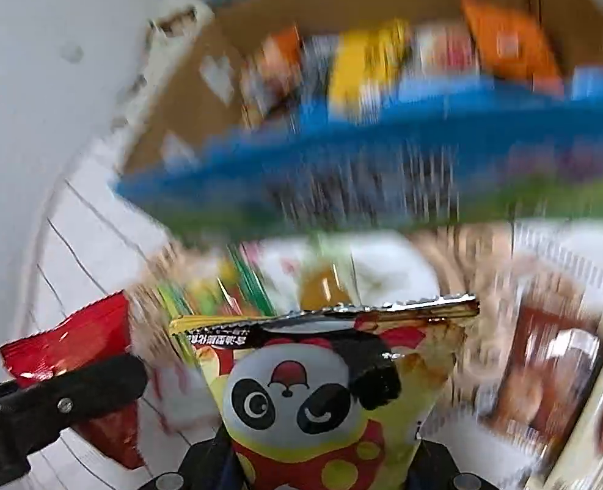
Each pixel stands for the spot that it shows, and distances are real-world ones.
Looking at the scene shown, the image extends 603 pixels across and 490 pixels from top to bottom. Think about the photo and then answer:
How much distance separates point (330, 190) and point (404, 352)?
150mm

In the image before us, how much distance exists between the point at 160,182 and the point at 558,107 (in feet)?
0.702

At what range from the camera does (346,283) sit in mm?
268

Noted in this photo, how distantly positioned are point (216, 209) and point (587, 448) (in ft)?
0.904

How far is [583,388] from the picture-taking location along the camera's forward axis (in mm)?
167

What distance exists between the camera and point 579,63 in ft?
0.667

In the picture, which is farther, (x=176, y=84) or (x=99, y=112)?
(x=99, y=112)

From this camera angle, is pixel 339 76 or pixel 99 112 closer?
pixel 339 76

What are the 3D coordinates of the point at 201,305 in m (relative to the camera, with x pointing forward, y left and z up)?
(0.316, 0.085, -0.050)

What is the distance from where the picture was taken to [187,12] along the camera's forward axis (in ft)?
4.029

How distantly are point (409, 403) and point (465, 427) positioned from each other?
16.4cm

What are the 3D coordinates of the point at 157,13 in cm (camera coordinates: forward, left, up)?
(129.5, 59.4, 99.4)

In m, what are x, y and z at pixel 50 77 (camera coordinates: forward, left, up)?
(0.945, 0.800, 0.582)

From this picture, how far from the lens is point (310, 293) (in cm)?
27.0

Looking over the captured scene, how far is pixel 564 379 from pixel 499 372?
43 millimetres

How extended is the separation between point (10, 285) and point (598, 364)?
113.9 centimetres

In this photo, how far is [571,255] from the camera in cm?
20.0

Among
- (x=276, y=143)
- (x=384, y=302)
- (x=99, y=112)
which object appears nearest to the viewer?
(x=276, y=143)

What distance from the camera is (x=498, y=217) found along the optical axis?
213 mm

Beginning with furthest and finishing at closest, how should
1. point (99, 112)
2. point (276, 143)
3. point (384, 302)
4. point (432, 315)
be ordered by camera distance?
point (99, 112) > point (384, 302) > point (276, 143) > point (432, 315)

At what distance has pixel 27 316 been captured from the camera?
1.330ft

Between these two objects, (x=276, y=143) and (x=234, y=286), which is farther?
(x=234, y=286)

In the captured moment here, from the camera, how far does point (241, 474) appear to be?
8.6 cm
